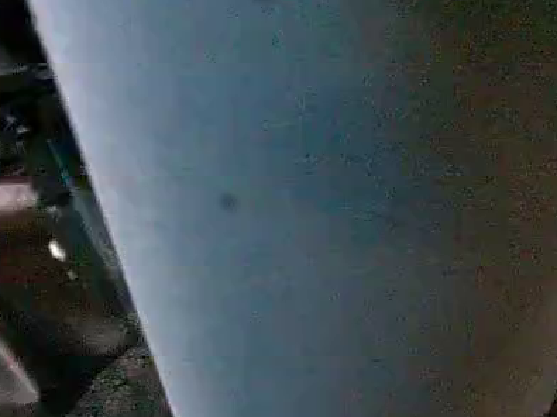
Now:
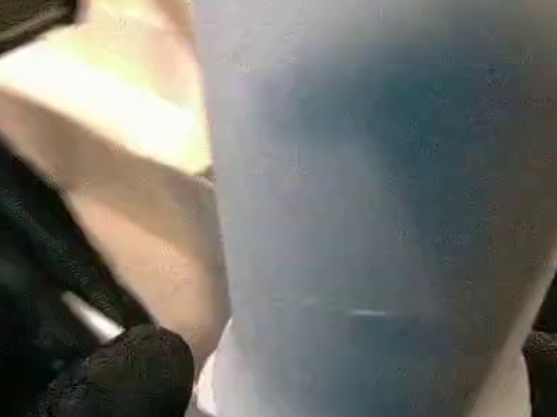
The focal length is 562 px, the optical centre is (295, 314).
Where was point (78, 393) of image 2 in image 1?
on the gripper
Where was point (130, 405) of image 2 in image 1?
on the gripper
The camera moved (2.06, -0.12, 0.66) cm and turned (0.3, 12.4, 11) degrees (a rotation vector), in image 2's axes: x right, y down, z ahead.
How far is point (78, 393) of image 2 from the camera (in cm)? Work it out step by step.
In image 1: it moves with the camera, so can't triangulate
Estimated depth: about 7.3 cm
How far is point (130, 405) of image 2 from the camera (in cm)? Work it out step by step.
In image 1: it moves with the camera, so can't triangulate
Estimated depth: about 7.7 cm
